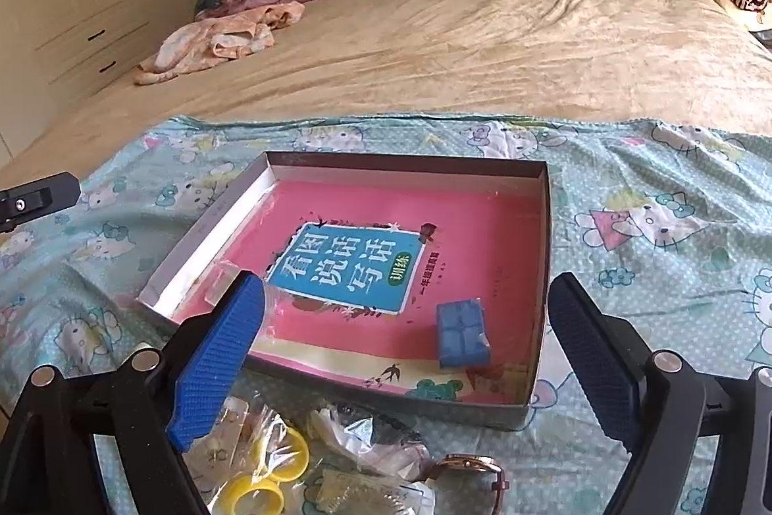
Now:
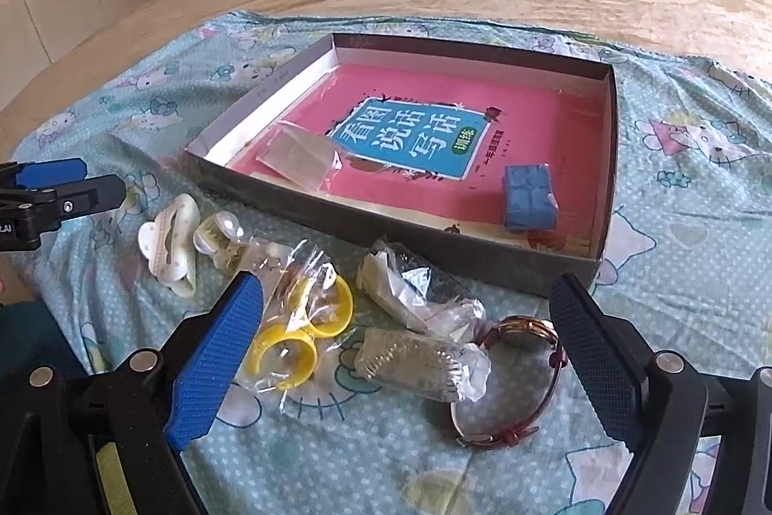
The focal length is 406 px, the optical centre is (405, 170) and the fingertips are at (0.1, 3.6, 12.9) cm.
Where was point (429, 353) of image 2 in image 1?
[377, 496]
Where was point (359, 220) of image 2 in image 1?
[301, 377]
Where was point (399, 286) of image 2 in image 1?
[345, 437]
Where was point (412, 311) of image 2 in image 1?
[360, 457]
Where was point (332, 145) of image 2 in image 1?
[273, 283]
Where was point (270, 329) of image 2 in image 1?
[238, 481]
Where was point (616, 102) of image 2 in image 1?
[551, 204]
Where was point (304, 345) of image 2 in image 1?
[270, 492]
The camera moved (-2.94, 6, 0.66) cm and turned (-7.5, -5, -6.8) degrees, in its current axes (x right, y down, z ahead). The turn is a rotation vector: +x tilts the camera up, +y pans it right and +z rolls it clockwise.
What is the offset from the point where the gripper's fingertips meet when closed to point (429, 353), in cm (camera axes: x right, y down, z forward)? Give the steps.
Same point in image 1: (377, 496)
Lens distortion: too large to triangulate
Estimated depth ~ 17.5 cm
Right of the camera ~ 1.1 cm
Down from the camera ~ 8.5 cm
From the fingertips = (right, down, depth) - fingertips = (1.1, 8.5, 17.5) - (0.1, 3.6, 12.9) = (1.0, 4.9, 4.6) cm
Between the fingers? no
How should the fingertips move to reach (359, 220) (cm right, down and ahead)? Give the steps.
Same point in image 1: (301, 377)
Lens distortion: too large to triangulate
Estimated depth ~ 22.8 cm
Right of the camera = (x - centre x) * depth / focal length = (359 - 405) * 22.8 / 406 = -2.6 cm
Down from the camera = (y - centre y) * depth / focal length = (220 - 170) * 22.8 / 406 = 2.8 cm
From the fingertips = (right, down, depth) - fingertips = (-2.6, 2.8, 22.8) - (0.1, 3.6, 12.9) = (-2.7, -0.8, 9.9) cm
Between the fingers? no
